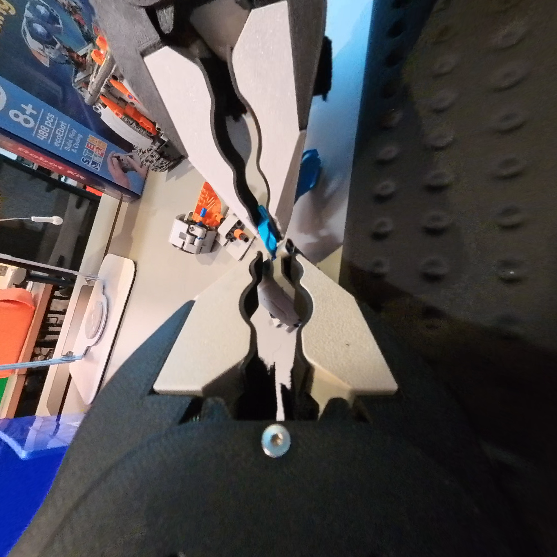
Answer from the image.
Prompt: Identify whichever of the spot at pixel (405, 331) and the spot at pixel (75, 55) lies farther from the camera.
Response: the spot at pixel (75, 55)

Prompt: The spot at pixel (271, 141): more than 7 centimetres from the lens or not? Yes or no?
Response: yes

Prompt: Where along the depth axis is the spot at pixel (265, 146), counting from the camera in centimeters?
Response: 11 centimetres

